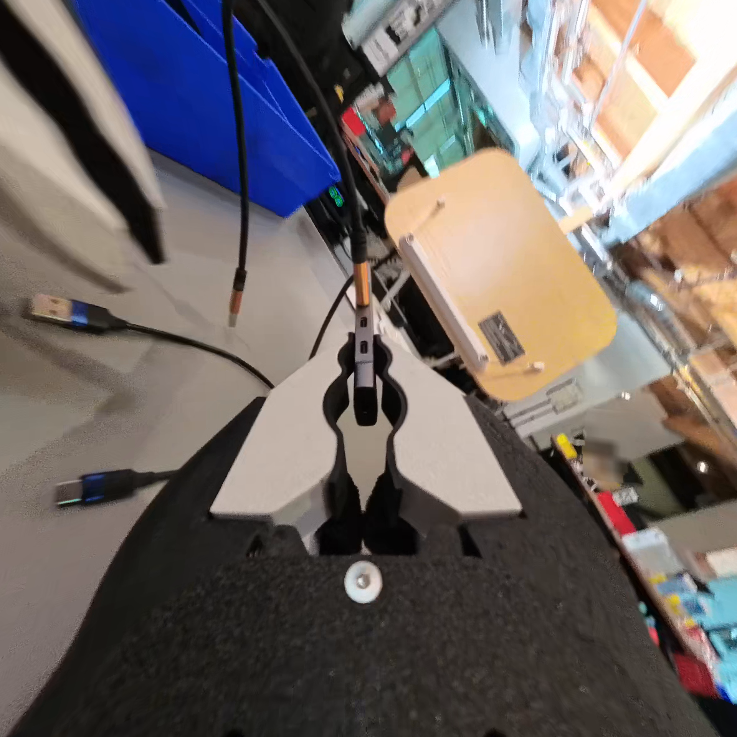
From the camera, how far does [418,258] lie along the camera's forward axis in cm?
41.8

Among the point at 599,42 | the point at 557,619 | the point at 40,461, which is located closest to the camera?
the point at 557,619

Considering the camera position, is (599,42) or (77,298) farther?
(599,42)

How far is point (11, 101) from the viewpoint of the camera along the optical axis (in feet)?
0.23

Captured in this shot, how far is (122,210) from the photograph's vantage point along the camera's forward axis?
0.378 feet

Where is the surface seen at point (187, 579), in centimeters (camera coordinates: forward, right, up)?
(5.3, -3.1, -3.6)

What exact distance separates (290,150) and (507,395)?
0.40 m

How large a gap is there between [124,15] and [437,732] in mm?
349

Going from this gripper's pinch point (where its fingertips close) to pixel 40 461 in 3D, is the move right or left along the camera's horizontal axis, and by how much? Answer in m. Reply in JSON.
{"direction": "left", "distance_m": 0.127}

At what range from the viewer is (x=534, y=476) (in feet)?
0.23

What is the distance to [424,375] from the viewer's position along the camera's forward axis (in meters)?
0.10

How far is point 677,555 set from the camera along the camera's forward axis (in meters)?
1.95

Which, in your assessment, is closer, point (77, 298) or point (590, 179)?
point (77, 298)

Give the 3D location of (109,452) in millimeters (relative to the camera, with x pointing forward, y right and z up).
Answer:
(140, -117, -38)

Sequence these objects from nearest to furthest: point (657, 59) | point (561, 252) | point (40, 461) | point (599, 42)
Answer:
point (40, 461), point (561, 252), point (657, 59), point (599, 42)

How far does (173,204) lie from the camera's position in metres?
0.27

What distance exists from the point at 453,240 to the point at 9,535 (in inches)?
19.19

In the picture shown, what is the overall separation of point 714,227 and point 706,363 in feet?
5.69

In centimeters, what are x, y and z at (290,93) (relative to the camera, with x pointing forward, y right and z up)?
(44.2, -11.1, 39.3)

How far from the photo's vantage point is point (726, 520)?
16.252ft

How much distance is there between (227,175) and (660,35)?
4860mm

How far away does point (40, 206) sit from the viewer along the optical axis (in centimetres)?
7.7

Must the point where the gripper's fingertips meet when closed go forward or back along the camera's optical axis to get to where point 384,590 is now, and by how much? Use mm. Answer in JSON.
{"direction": "back", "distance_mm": 103}

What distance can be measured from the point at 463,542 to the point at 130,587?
0.06 m

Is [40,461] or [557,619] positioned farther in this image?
[40,461]

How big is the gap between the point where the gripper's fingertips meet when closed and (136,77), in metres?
0.27

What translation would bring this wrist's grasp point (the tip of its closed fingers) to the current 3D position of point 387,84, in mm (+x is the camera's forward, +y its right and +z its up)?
(2828, 180, 2721)
